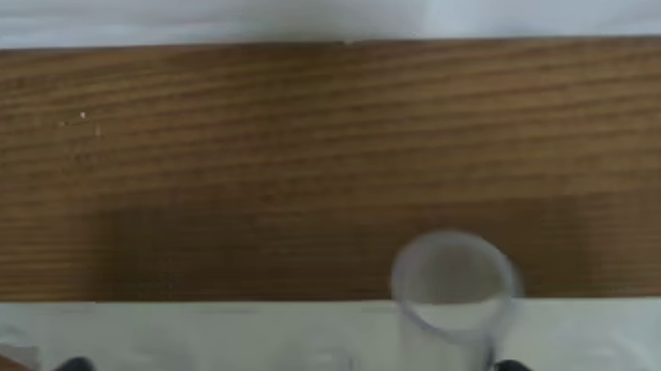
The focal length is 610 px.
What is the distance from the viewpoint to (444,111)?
257 millimetres

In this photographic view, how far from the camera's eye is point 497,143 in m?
0.250

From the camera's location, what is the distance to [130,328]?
11.8cm

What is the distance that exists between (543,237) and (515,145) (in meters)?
0.040

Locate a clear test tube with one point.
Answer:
[455, 291]

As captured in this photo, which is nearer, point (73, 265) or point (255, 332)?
point (255, 332)

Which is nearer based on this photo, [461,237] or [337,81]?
[461,237]

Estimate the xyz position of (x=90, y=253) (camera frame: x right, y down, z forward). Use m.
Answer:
(-0.091, 0.026, 0.224)

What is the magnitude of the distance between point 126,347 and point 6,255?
136mm

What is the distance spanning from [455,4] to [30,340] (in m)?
0.210

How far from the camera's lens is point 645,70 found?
26.8cm

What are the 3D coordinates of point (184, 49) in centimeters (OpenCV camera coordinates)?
(-6.7, -6.2, 27.1)

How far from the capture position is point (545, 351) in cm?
12.0

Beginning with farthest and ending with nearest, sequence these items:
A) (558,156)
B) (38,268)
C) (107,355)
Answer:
(558,156)
(38,268)
(107,355)

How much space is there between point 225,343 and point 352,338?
25 millimetres

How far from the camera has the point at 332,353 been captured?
0.117m

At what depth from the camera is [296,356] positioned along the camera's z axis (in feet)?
0.381

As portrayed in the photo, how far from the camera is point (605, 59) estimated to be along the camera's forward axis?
0.890ft
